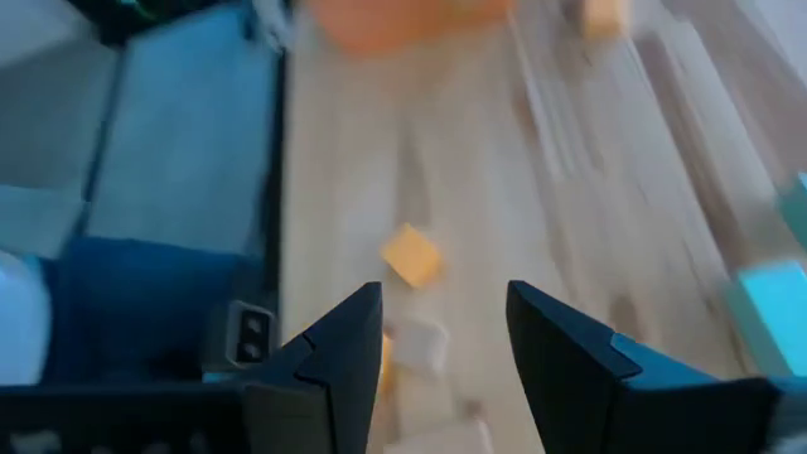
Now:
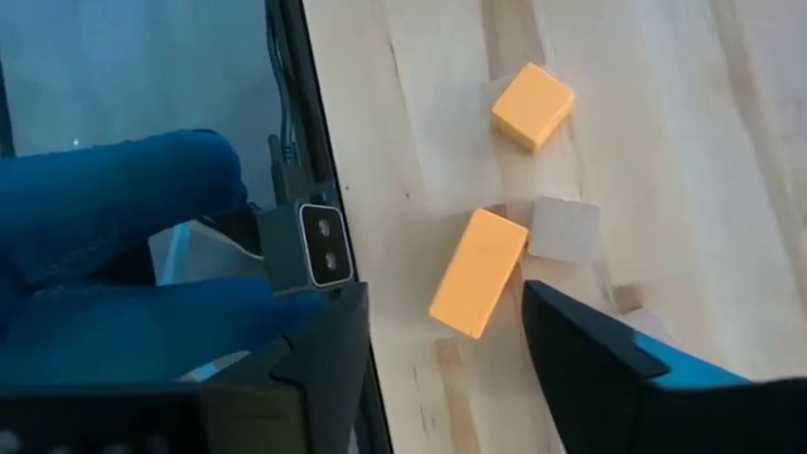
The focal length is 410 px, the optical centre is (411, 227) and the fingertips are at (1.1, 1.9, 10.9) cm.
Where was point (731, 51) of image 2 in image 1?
[554, 234]
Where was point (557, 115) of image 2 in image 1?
[426, 266]
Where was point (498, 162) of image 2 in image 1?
[391, 293]
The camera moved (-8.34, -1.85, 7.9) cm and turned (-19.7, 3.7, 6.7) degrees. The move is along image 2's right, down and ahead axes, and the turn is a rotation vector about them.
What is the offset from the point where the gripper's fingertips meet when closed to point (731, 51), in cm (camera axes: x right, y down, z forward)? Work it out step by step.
Match in image 1: (554, 234)
Lens distortion: small
Without the rotation = (554, 234) rotated by (19.7, -3.7, -6.7) degrees = (524, 73)
Parallax in x = 524 - 731 = -207 px
Pixels from centre = 524 - 411 = 113 px
Depth = (focal length * move right - pixels from centre * move ahead) / parallax = (410 * (-8.34) - 113 * 7.9) / (-207) = (-3419.4 - 892.7) / (-207) = -4312.1 / (-207) = 20.8 cm
Right of the camera: about 16.5 cm
Down from the camera: about -9.1 cm
Offset = (right, down, depth) - fingertips = (16.5, -9.1, 20.8) - (1.1, 1.9, 10.9) = (15.4, -11.0, 9.9) cm
If I closed now, would that point be between the fingertips? no
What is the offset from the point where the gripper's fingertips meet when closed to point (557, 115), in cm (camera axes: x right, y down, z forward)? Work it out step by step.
Match in image 1: (426, 266)
Lens distortion: small
Without the rotation = (426, 266) rotated by (19.7, -3.7, -6.7) degrees = (395, 123)
Parallax in x = 395 - 557 = -162 px
Pixels from centre = 395 - 411 = -16 px
Depth = (focal length * move right - pixels from centre * move ahead) / parallax = (410 * (-8.34) - (-16) * 7.9) / (-162) = (-3419.4 - (-126.4)) / (-162) = -3293 / (-162) = 20.3 cm
Right of the camera = (x - centre x) * depth / focal length = (557 - 411) * 20.3 / 410 = 7.2 cm
Down from the camera = (y - centre y) * depth / focal length = (115 - 227) * 20.3 / 410 = -5.5 cm
Offset = (right, down, depth) - fingertips = (7.2, -5.5, 20.3) - (1.1, 1.9, 10.9) = (6.1, -7.4, 9.4) cm
If I closed now, would that point be between the fingertips? no
